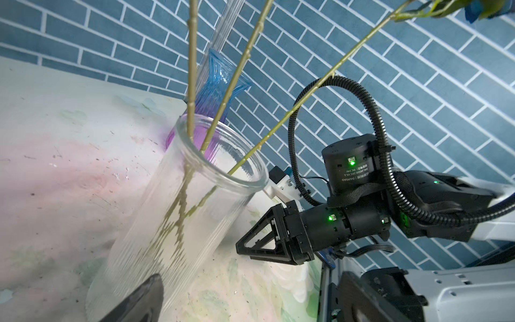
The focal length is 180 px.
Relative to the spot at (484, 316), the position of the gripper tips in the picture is higher.
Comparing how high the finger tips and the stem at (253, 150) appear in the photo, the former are lower.
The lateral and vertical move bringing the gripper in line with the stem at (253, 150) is 0.00 m to the right and 0.04 m up.
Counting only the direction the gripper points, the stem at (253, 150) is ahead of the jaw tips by 0.07 m.
